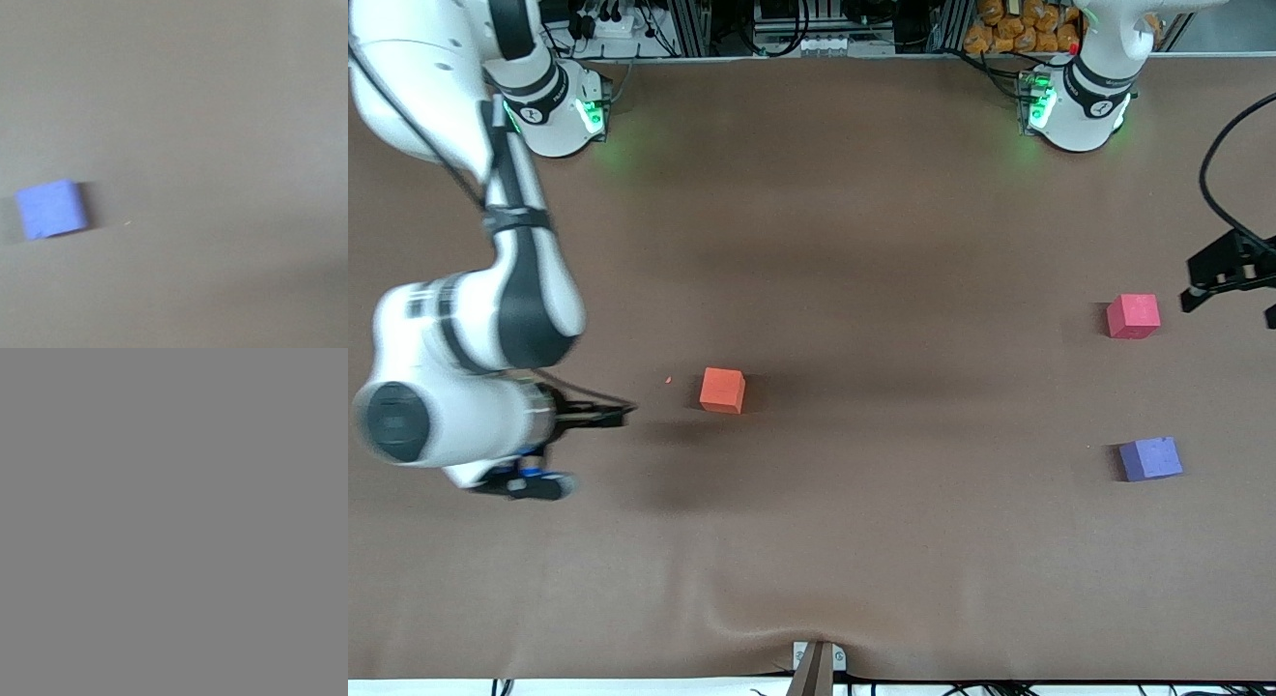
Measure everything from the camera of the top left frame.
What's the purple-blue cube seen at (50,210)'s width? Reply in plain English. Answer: Somewhere near 7.0 cm.
